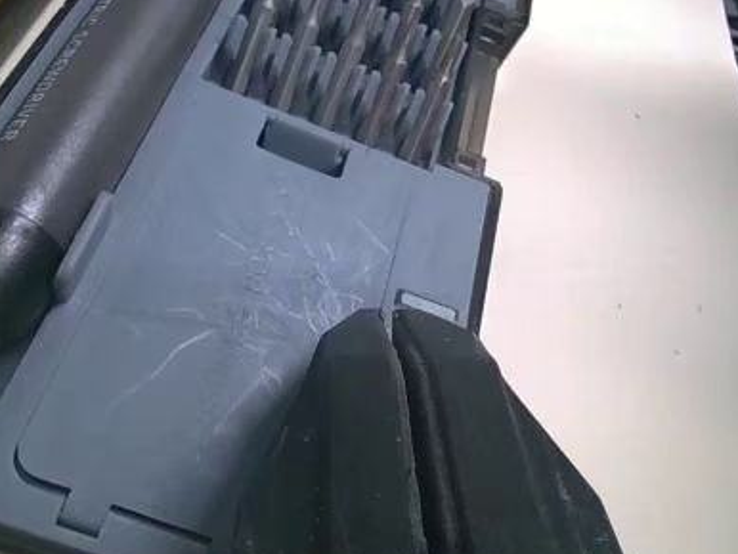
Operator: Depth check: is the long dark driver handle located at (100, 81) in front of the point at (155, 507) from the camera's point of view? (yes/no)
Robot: no
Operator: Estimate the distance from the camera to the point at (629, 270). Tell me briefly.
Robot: Approximately 0.155 metres.
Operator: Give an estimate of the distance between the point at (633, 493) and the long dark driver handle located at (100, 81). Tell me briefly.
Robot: roughly 0.107 metres
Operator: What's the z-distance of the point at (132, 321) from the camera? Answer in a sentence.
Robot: It's about 0.097 metres away.
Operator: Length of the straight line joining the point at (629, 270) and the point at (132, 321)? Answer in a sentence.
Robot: I'd say 0.101 metres.
